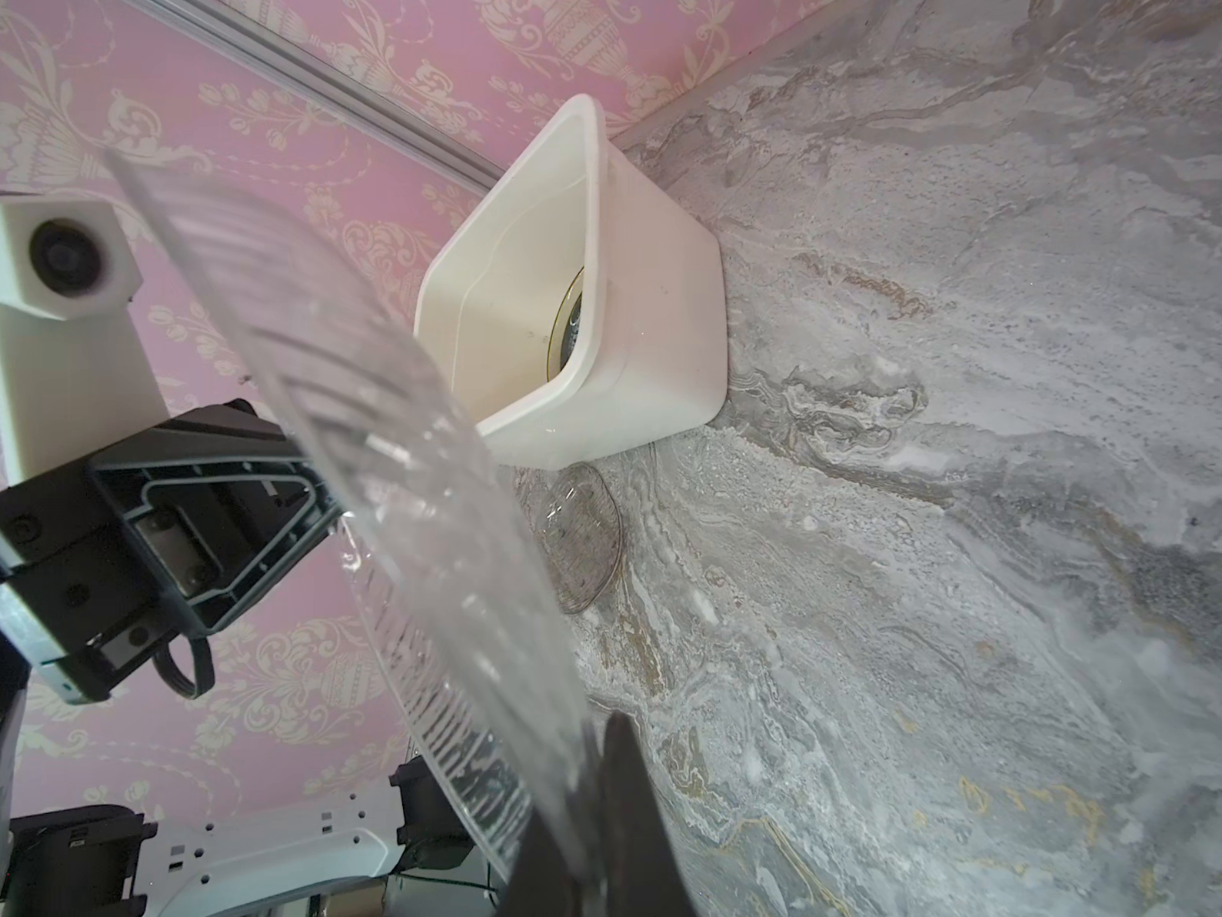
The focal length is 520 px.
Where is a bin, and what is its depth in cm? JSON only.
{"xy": [651, 264], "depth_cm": 40.0}
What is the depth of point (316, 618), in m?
0.75
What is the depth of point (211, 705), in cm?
68.0
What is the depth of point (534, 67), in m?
0.61
